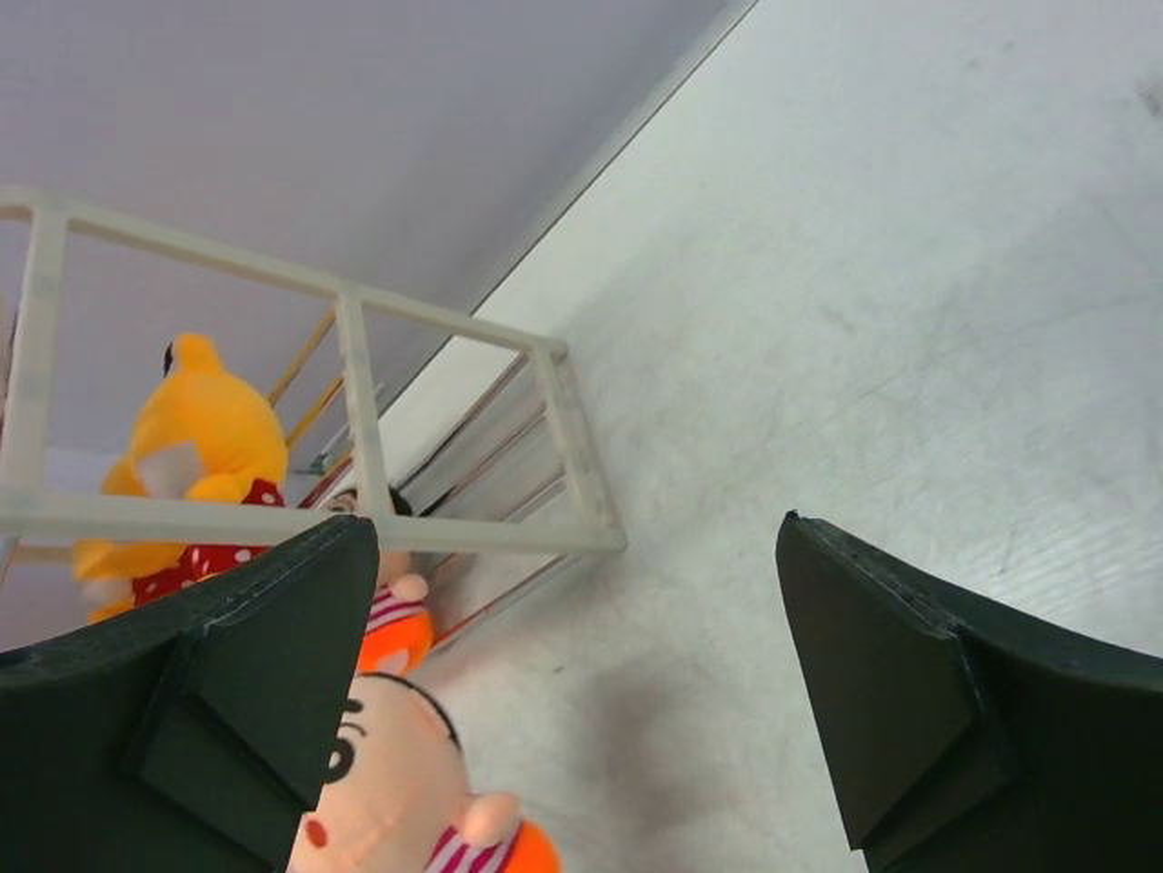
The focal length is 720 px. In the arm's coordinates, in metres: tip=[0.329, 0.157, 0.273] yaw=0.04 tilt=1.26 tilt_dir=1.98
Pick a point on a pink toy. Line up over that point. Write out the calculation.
Pink toy: at (397, 810)
Going straight down, the gripper lands at: (1017, 563)
Offset right in the picture ≈ -0.234 m
Offset up in the picture ≈ -0.119 m
Picture right, in the arm's axes = (cos(yaw), sin(yaw)) = (cos(0.04), sin(0.04)) = (0.999, 0.040)
Picture up, in the arm's axes = (-sin(yaw), cos(yaw)) = (-0.040, 0.999)
Move = offset right · picture right + offset up · picture up = -0.234 · (0.999, 0.040) + (-0.119) · (-0.040, 0.999) = (-0.229, -0.128) m
Goal = tip + move = (0.329, 0.157) + (-0.229, -0.128) = (0.100, 0.029) m
Length of the move = √((-0.229)² + (-0.128)²) = 0.262 m
Lined up before moving (within 0.02 m)? 0.262 ≥ 0.02, so no
